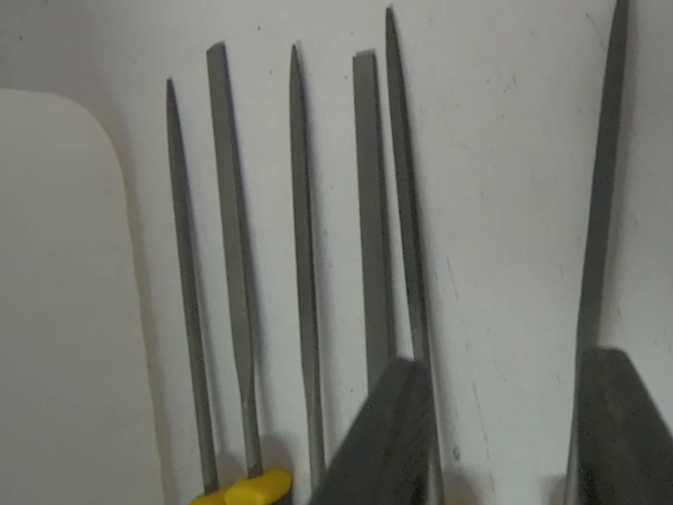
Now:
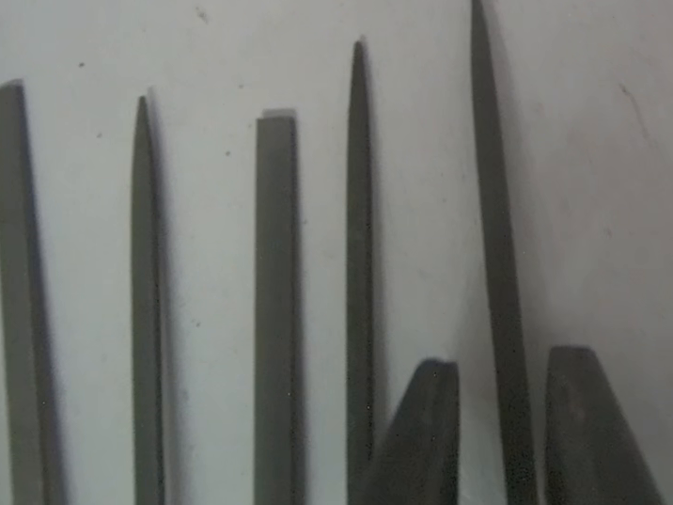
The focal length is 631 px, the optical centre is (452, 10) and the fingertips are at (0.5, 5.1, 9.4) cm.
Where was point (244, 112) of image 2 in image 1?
[350, 52]
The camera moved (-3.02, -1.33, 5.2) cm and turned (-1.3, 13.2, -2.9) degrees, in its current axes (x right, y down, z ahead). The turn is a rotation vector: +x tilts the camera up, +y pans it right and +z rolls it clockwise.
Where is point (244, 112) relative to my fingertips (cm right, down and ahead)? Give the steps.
In image 1: (350, 52)
Lens distortion: small
Corrected for the turn = (350, 52) rotated by (1.3, -13.2, 2.9) degrees = (191, 31)
Disparity in y = 31 − 112 = -81 px
Pixels from centre = 31 − 10 = 21 px
Depth = (focal length × move down − pixels from centre × move ahead) / disparity = (631 × (-1.33) − 21 × 5.2) / (-81) = (-839.23 − 109.2) / (-81) = -948.43 / (-81) = 11.7 cm
Right of the camera = (x − centre x) × depth / focal length = (244 − 452) × 11.7 / 631 = -3.9 cm
Down from the camera = (y − centre y) × depth / focal length = (112 − 10) × 11.7 / 631 = 1.9 cm
Offset = (right, down, depth) − fingertips = (-3.9, 1.9, 11.7) − (0.5, 5.1, 9.4) = (-4.4, -3.2, 2.3) cm
Would closing now pinch that exact spot? no
